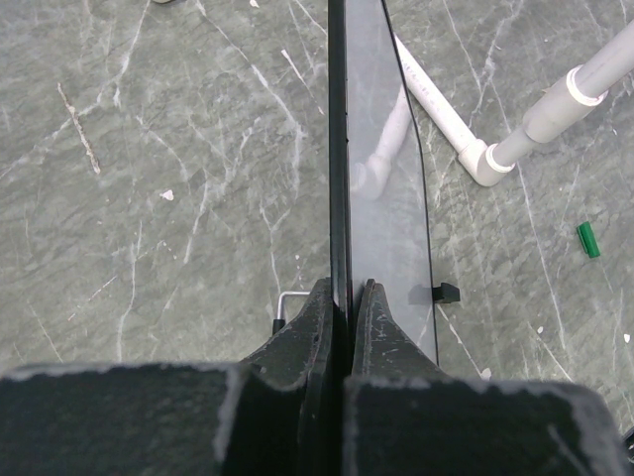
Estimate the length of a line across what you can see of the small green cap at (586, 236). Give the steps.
Actual size: about 4.0 cm
Edges: (582, 223), (593, 257)
Size in pixels = sqrt((593 - 582)^2 + (257 - 223)^2) = 36 px
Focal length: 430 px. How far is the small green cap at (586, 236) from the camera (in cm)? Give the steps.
Distance from the camera = focal length * actual size / size in pixels = 430 * 4.0 / 36 = 47.8 cm
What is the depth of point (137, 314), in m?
0.373
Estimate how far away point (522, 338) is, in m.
0.443
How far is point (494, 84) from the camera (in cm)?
53.1
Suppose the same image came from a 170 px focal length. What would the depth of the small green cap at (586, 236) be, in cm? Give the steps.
Distance from the camera = focal length * actual size / size in pixels = 170 * 4.0 / 36 = 18.9 cm
